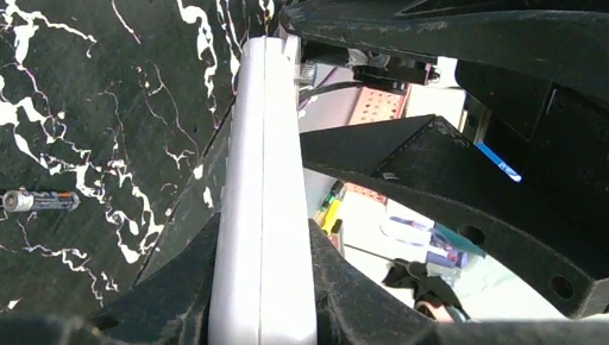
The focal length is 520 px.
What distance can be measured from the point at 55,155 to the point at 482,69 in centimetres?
20.5

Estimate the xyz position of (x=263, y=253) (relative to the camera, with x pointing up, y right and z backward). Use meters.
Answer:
(-0.014, -0.007, -0.086)

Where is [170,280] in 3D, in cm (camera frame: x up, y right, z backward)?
(-2.0, -2.4, -9.3)

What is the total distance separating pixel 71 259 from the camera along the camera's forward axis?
0.287 metres

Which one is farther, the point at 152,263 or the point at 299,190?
the point at 152,263

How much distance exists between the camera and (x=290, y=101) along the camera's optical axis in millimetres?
135

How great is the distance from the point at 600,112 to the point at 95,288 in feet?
0.933

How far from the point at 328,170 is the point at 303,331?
0.125 meters

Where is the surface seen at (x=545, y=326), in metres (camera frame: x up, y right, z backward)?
(-0.010, 0.016, -0.035)

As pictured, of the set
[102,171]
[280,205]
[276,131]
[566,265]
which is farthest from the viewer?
[102,171]

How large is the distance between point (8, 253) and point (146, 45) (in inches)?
5.61

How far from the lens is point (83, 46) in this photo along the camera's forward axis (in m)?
0.256

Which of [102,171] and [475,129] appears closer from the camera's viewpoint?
[475,129]

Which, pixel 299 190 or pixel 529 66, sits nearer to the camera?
pixel 299 190

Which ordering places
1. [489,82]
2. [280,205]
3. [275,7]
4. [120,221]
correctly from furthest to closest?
[275,7], [120,221], [489,82], [280,205]

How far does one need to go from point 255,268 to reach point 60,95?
208 millimetres

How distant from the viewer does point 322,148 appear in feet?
0.679

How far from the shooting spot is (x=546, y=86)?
0.176 metres

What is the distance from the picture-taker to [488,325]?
36mm

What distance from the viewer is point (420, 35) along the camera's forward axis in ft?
0.510

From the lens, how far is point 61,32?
9.40 inches

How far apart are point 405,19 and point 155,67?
20.3cm

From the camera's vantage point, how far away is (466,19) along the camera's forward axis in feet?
0.490
